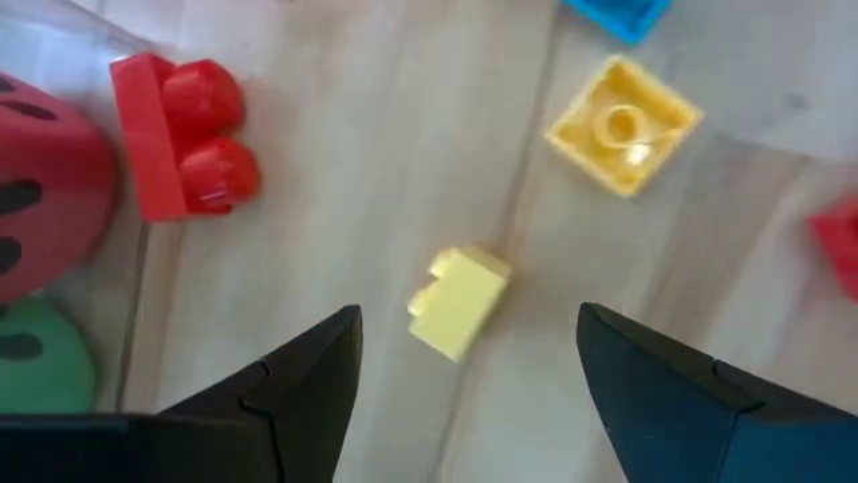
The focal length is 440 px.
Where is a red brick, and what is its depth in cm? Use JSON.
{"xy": [181, 136], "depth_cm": 16.9}
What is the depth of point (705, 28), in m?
0.14
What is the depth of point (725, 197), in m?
0.15
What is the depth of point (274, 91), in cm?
18.4
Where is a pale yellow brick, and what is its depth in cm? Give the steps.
Location: (459, 301)
Endpoints: (430, 283), (487, 316)
Size in the image = √((487 - 430)² + (316 - 283)²) = 66 px
True size ≈ 2.2 cm
Depth = focal length × true size / size in the image = 440 × 2.2 / 66 = 14.7 cm
